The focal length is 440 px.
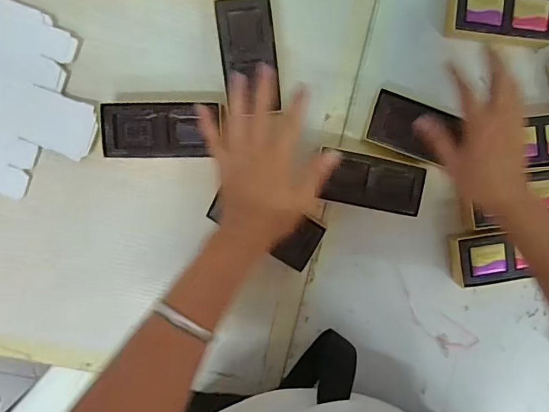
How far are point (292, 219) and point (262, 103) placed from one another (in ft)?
0.341

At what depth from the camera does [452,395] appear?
488 mm

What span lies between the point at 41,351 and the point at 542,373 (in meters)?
0.565

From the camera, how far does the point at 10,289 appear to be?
51.1 cm

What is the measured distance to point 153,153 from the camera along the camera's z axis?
45.5cm

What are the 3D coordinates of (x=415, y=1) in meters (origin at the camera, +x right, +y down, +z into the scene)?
(0.154, -0.221, 0.449)

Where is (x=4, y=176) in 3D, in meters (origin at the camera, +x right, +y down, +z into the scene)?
(-0.264, -0.030, 0.481)

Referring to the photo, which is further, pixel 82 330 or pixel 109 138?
pixel 82 330

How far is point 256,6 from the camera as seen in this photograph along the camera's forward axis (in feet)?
1.391

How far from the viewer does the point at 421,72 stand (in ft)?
1.470

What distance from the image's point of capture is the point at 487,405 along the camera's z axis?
48.9cm

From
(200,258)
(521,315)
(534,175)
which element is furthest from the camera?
(521,315)

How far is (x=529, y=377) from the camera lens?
0.486 metres

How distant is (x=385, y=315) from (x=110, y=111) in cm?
35.8

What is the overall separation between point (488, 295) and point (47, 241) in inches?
19.11

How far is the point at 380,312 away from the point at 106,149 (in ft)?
1.099

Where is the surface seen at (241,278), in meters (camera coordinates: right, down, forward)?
(-0.025, 0.060, 0.374)

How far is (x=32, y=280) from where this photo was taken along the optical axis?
50.9 centimetres

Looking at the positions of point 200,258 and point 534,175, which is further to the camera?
point 534,175

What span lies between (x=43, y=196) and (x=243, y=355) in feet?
0.874

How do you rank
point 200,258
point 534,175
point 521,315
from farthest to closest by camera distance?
point 521,315, point 534,175, point 200,258

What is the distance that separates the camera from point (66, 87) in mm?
469
